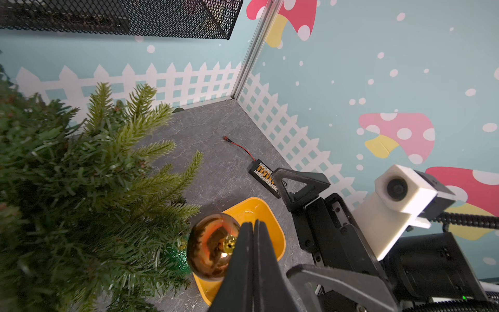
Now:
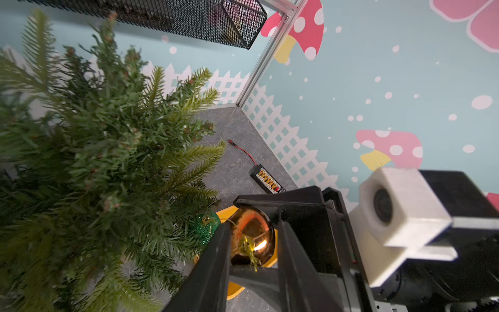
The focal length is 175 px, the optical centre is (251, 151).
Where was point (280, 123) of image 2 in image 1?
[278, 112]
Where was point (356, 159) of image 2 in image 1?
[361, 146]
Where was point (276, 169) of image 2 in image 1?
[276, 161]
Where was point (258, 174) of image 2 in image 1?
[256, 170]
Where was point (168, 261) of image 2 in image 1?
[141, 294]
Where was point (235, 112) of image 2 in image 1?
[230, 105]
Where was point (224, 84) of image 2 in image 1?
[215, 77]
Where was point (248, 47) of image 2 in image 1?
[227, 37]
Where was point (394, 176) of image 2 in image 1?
moved
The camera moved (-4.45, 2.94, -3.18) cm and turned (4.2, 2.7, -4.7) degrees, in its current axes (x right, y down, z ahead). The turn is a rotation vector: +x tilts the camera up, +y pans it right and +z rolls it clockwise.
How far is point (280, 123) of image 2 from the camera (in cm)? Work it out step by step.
In image 1: (278, 112)
Lens distortion: small
Corrected for the turn = (278, 112) rotated by (-4.2, -2.7, 4.7) degrees = (272, 127)
Disparity in x = 272 − 280 = -8 px, too small to triangulate
Estimated depth ≈ 80.6 cm
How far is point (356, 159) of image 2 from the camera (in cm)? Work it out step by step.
In image 1: (361, 146)
Lens distortion: small
Corrected for the turn = (361, 146) rotated by (-4.2, -2.7, 4.7) degrees = (350, 167)
Disparity in y = 167 − 159 = 8 px, too small to triangulate
Estimated depth ≈ 63.3 cm
